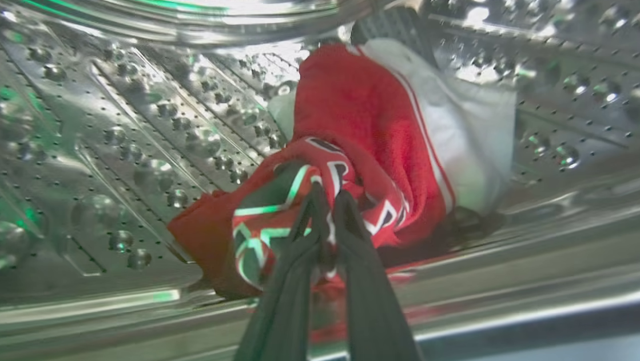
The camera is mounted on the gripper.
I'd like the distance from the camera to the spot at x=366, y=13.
I'd estimate 291 mm.
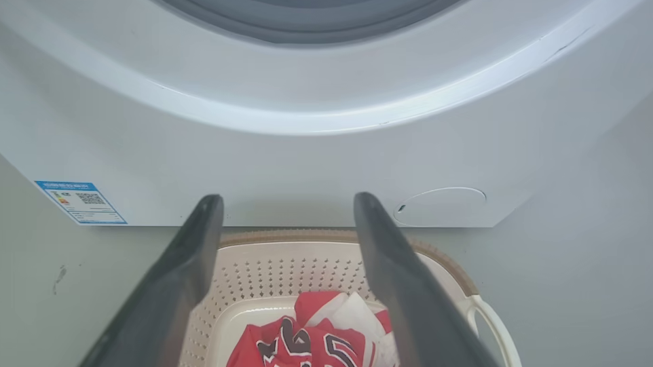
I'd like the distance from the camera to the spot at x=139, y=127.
I'd estimate 292 mm.
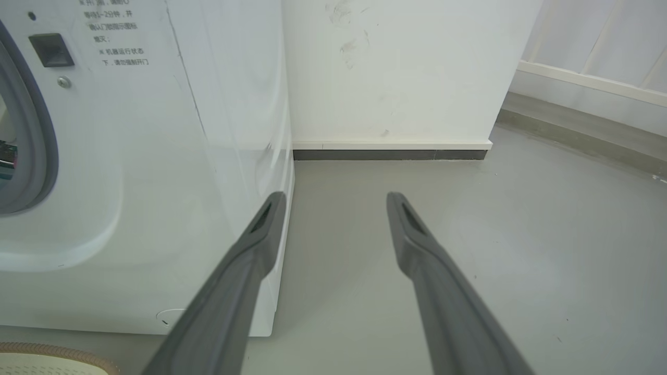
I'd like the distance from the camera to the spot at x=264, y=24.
I'd estimate 425 mm.
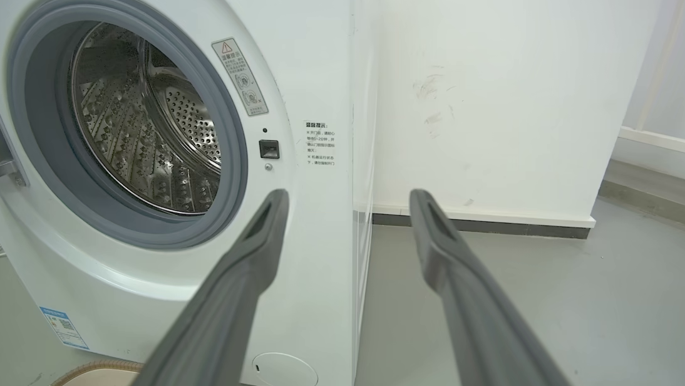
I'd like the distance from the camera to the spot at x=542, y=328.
I'd estimate 683 mm.
